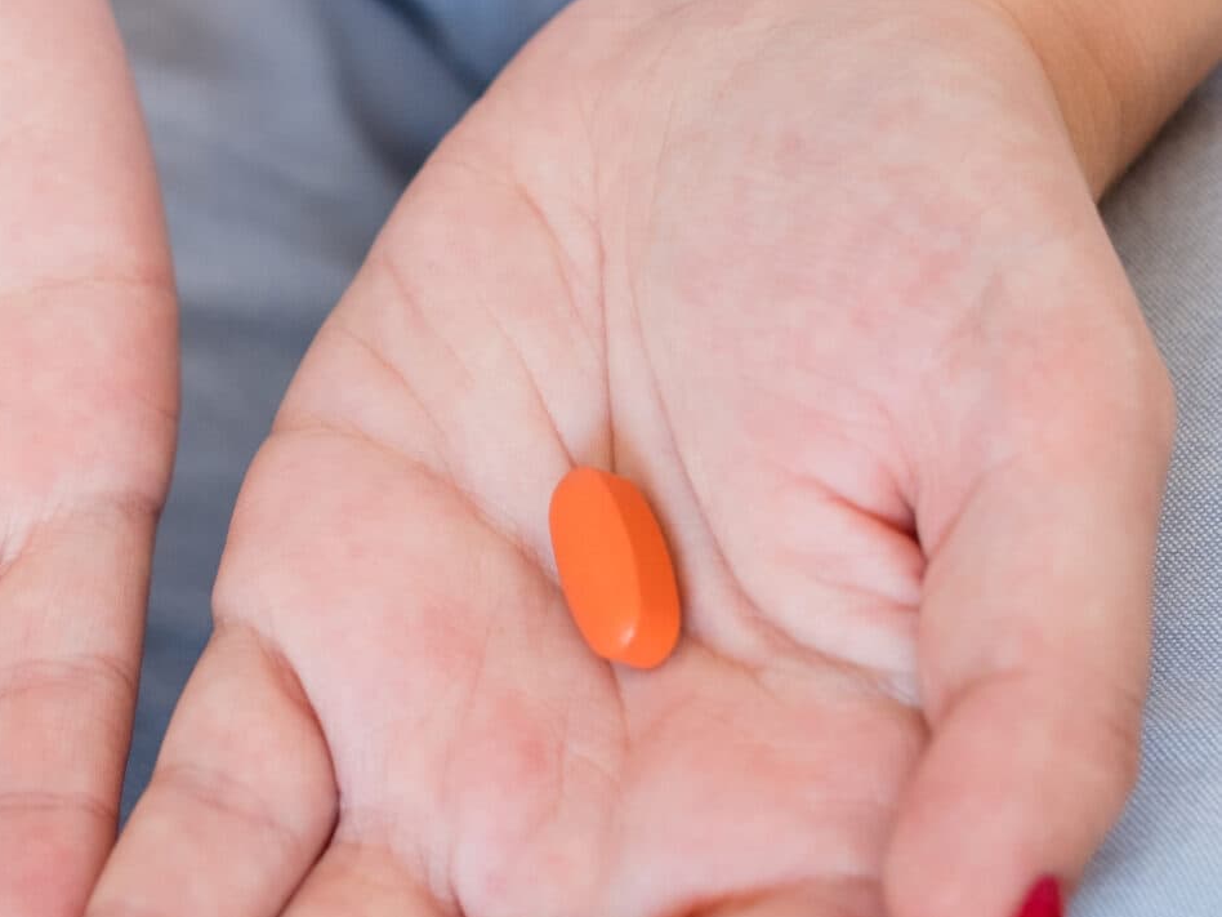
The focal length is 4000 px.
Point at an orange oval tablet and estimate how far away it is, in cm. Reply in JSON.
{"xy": [616, 566], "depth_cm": 36.2}
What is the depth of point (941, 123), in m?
0.364
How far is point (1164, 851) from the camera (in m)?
0.343
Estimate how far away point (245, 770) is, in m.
0.360
